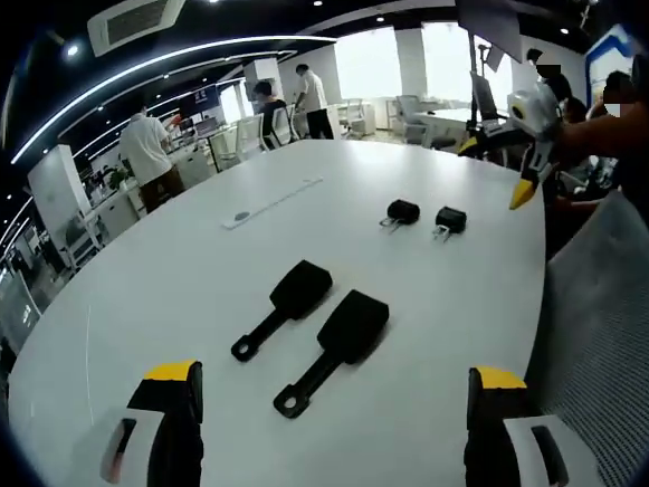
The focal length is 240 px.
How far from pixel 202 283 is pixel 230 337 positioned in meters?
0.149

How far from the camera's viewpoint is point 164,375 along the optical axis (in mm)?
71

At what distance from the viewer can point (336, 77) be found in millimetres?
4526

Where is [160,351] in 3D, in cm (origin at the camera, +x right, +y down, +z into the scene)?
(-24.9, 15.7, 26.5)

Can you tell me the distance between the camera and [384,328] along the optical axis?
25.6 centimetres

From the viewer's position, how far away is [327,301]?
307 millimetres

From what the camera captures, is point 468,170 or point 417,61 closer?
point 468,170

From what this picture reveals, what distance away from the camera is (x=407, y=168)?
0.674 meters

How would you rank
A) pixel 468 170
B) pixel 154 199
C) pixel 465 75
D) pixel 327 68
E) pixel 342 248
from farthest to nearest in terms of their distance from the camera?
pixel 327 68, pixel 465 75, pixel 154 199, pixel 468 170, pixel 342 248

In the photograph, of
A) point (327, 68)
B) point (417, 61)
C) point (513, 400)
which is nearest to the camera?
point (513, 400)

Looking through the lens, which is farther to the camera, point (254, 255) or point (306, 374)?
point (254, 255)

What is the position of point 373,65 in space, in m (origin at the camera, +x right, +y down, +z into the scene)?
(0.987, -3.804, 3.894)

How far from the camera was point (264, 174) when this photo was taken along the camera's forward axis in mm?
841

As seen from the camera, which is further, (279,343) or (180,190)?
(180,190)

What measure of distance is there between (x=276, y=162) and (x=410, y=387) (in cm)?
95.5

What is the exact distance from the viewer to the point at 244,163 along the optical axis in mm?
1087

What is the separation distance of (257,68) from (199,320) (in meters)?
6.176

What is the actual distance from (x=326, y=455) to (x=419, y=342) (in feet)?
0.512

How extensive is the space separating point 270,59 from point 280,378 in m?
6.598

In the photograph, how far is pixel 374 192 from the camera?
0.553 metres

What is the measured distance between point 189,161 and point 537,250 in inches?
137.32

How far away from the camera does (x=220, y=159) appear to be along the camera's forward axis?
294.3 centimetres

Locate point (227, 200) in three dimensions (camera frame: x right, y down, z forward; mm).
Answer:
(-305, -136, 689)
